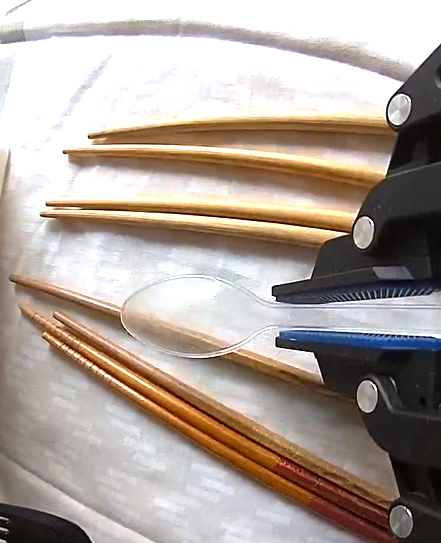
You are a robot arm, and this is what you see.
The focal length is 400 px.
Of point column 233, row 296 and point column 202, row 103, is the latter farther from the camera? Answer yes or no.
Yes.
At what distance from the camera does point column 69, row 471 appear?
182 millimeters.
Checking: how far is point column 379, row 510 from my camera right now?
137 millimeters.
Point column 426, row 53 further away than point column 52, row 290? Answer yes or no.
No.
